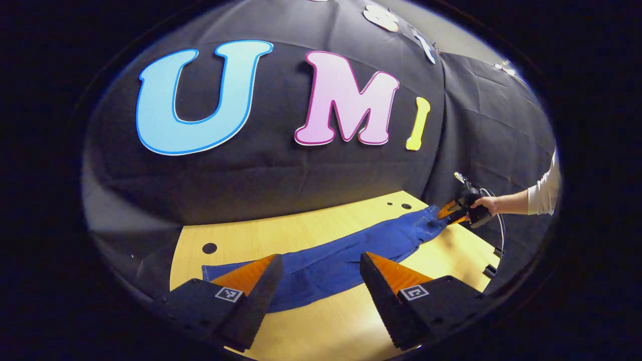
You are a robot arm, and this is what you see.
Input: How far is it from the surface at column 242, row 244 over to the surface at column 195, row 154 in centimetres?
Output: 33.9 centimeters.
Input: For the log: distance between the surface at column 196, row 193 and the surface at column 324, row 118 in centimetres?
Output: 43.8 centimeters.
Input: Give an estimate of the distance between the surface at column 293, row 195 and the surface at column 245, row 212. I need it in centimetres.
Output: 18.0 centimeters.
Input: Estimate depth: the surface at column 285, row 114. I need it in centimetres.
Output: 34.7 centimeters.
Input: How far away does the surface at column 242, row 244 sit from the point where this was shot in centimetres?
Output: 43.9 centimeters.
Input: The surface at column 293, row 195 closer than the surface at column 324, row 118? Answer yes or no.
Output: No.
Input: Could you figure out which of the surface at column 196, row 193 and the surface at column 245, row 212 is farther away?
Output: The surface at column 245, row 212.
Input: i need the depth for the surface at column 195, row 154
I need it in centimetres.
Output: 29.4 centimeters.
